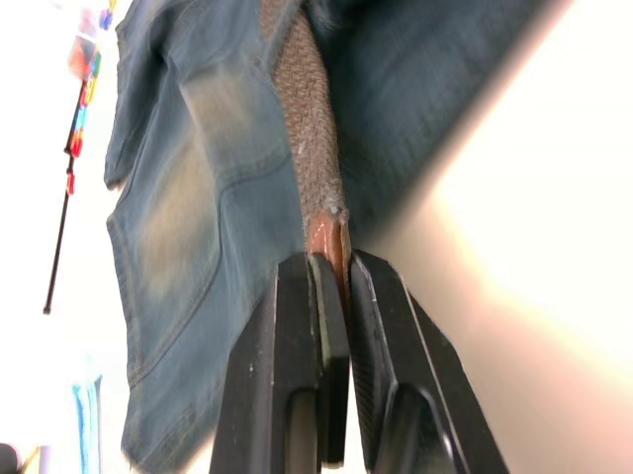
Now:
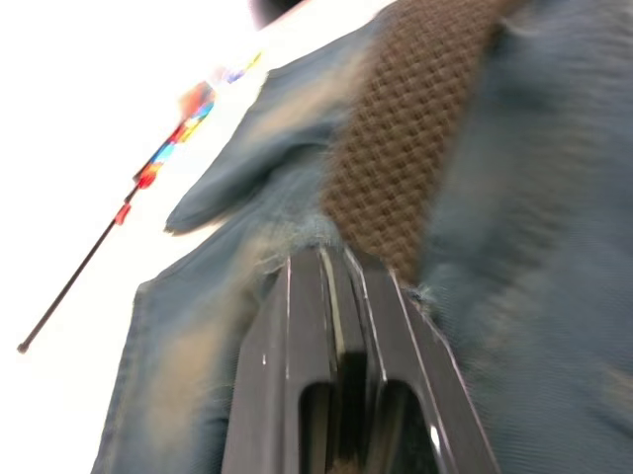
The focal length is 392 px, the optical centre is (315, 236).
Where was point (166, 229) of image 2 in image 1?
[109, 186]
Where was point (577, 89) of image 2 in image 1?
out of view
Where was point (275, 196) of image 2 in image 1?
[152, 120]
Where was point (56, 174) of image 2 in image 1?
out of view
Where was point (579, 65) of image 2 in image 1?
out of view
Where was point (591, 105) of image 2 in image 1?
out of view
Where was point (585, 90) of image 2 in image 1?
out of view
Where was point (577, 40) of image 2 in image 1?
out of view
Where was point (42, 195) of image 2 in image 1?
out of view
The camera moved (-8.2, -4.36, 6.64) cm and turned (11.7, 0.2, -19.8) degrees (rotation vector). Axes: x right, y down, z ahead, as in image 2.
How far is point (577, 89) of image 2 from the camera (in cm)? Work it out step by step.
Same point in image 1: out of view, so can't triangulate
Depth ≈ 17.0 cm
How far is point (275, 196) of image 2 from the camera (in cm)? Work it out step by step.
Same point in image 1: (152, 120)
Lens distortion: small
Corrected for the turn = (152, 120) rotated by (-11.7, -0.2, 19.8) degrees = (192, 156)
Shift in x = 192 - 275 = -83 px
Pixels from centre = 192 - 315 = -123 px
Depth = (focal length × move right - pixels from centre × move ahead) / shift = (392 × (-8.2) - (-123) × 6.64) / (-83) = (-3214.4 - (-816.72)) / (-83) = -2397.68 / (-83) = 28.9 cm
